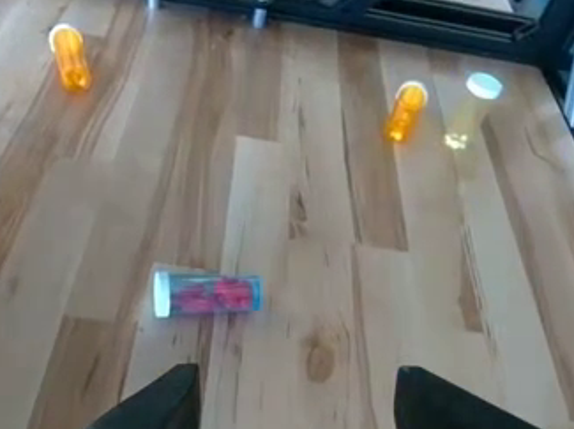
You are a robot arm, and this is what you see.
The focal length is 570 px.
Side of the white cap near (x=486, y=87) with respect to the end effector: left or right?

right

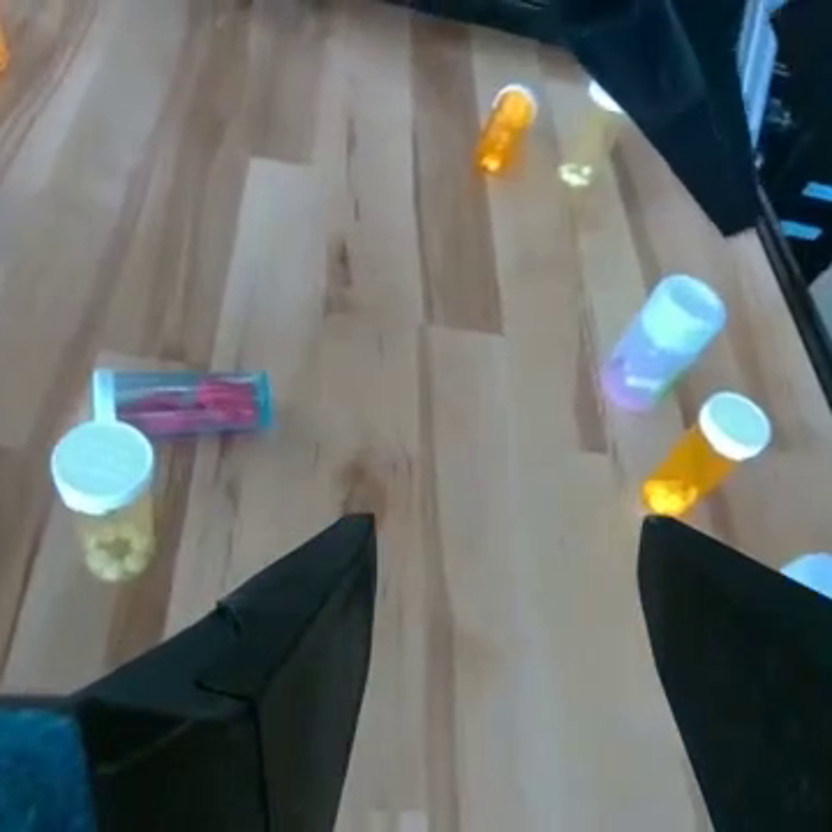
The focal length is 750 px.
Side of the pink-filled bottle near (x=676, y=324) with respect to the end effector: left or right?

right

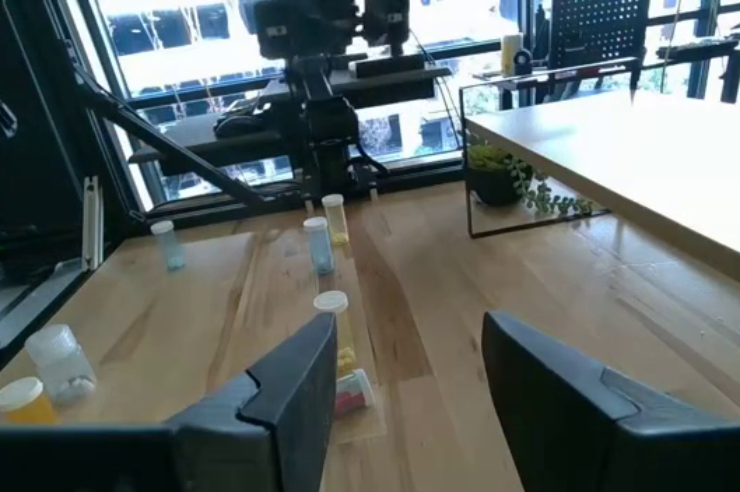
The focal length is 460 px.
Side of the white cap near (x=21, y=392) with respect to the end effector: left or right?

left

